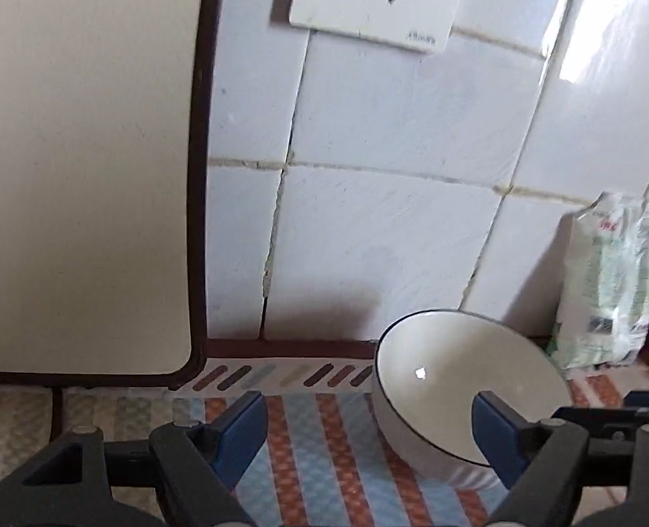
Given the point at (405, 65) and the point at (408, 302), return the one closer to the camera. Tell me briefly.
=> The point at (405, 65), it seems.
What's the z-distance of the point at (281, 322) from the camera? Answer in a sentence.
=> The camera is 32.6cm from the point at (281, 322).
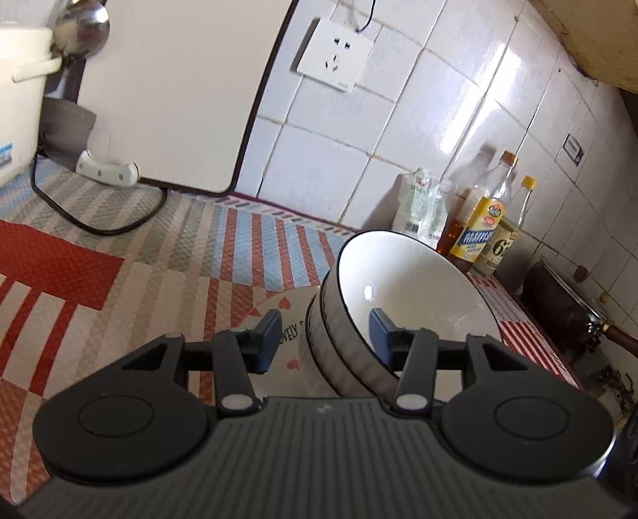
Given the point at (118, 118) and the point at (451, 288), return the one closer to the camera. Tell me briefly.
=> The point at (451, 288), it seems.
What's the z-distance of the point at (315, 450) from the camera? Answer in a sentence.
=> The camera is 4.6cm from the point at (315, 450).
